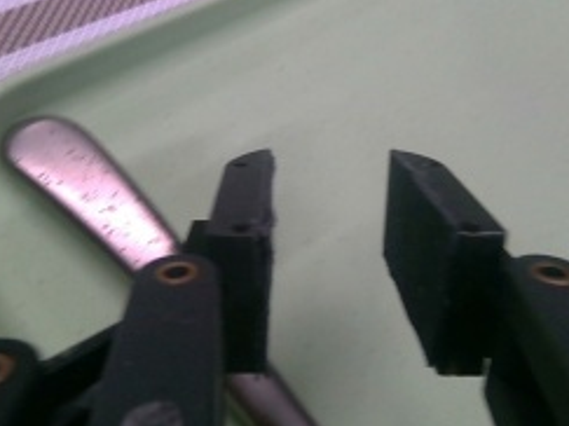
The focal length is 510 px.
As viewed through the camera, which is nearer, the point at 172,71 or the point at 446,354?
the point at 446,354

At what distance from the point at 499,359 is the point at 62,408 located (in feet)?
0.198

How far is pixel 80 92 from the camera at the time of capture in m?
0.117

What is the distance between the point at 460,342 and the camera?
3.23 inches

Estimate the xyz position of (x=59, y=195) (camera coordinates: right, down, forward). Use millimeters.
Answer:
(-47, -4, 106)

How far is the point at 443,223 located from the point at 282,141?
0.214 ft

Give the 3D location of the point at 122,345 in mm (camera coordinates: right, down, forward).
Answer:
(-19, 15, 60)

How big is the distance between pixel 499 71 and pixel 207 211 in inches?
4.83

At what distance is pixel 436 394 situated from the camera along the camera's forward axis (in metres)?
0.128

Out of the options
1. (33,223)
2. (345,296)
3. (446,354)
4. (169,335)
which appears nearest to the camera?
(169,335)

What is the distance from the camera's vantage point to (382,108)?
154 millimetres

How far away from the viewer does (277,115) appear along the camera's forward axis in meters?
0.139

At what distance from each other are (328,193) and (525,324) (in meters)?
0.075

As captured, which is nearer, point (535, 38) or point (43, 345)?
point (43, 345)

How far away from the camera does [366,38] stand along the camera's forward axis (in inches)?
6.33

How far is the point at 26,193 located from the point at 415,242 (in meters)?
0.080

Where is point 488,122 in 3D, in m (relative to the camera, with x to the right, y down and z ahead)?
(0.068, -0.030, 0.168)

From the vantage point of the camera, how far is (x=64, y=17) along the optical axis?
128 mm

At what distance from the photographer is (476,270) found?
0.078 meters

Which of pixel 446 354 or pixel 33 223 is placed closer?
pixel 446 354

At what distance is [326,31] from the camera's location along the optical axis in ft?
0.509

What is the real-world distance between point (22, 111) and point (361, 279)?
0.089 m

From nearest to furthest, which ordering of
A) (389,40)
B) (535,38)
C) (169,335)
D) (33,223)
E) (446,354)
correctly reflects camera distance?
1. (169,335)
2. (446,354)
3. (33,223)
4. (389,40)
5. (535,38)
